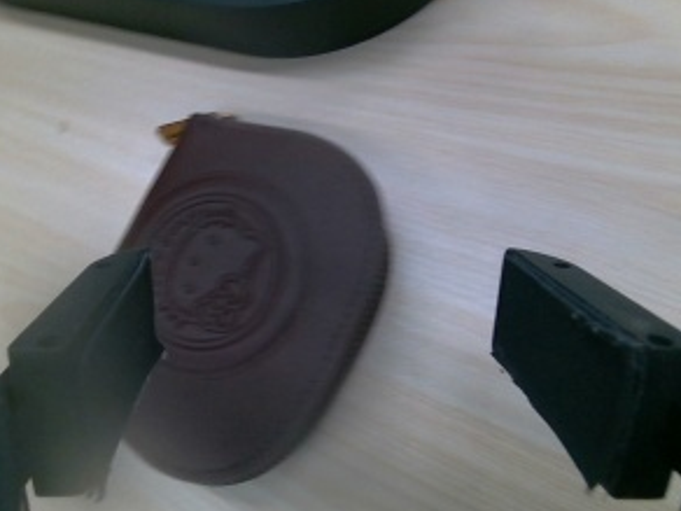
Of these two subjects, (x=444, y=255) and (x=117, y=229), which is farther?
(x=117, y=229)

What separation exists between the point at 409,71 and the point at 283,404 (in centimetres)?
12.2

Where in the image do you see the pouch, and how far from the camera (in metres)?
[264, 306], 0.143 metres

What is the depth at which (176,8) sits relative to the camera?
18.2 cm

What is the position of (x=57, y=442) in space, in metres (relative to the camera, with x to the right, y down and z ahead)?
(-0.038, 0.025, 0.065)

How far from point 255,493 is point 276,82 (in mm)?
146

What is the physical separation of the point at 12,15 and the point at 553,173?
26.1cm

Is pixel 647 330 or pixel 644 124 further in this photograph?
pixel 644 124

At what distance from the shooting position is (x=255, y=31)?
0.593ft

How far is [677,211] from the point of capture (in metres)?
0.156

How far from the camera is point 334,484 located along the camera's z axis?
0.507 feet

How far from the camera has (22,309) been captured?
0.626 ft

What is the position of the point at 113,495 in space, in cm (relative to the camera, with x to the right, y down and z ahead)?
(-7.7, 8.2, 16.5)

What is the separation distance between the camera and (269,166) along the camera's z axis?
156 millimetres

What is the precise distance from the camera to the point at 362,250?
14.3 centimetres

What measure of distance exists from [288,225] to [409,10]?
3.75 inches

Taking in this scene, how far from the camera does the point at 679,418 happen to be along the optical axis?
2.90 inches
